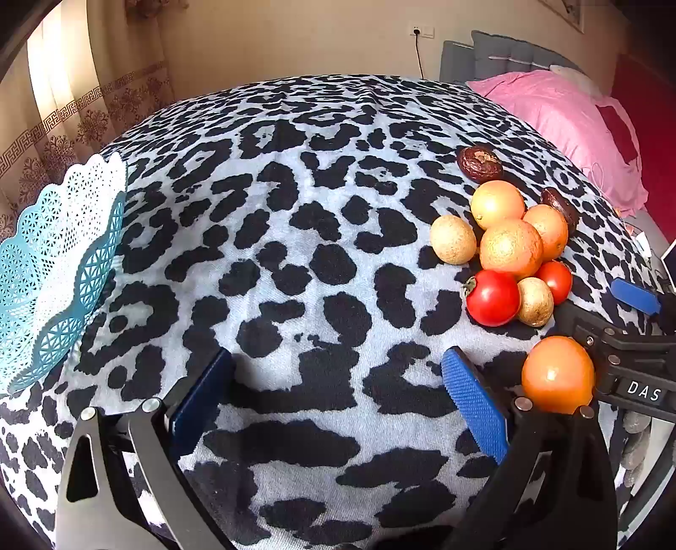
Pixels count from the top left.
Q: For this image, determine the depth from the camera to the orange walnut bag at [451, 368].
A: I don't see an orange walnut bag.
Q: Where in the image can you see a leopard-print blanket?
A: [320, 236]
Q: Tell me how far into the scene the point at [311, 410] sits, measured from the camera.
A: The camera is 9.7 cm from the point at [311, 410].
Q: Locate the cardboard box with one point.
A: There isn't a cardboard box in this view.
